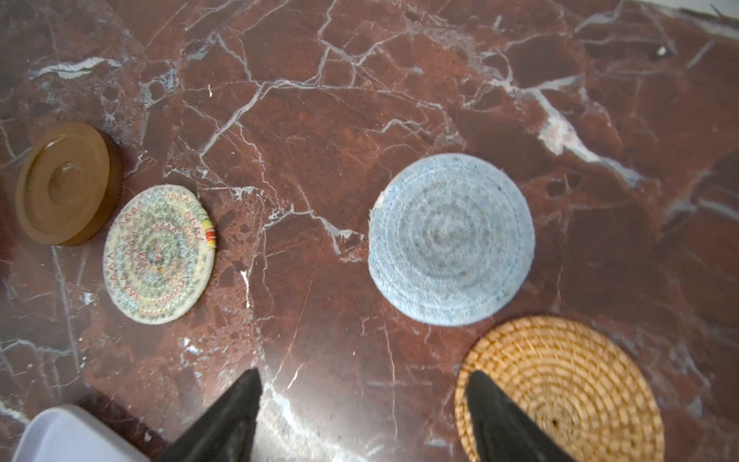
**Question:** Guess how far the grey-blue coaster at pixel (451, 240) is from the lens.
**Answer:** 17 cm

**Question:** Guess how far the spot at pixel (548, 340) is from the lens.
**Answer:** 16 cm

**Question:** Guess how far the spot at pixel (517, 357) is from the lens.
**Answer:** 16 cm

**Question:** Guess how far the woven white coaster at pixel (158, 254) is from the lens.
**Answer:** 21 cm

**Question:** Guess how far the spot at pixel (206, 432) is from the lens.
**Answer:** 7 cm

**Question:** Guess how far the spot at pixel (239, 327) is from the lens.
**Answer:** 20 cm

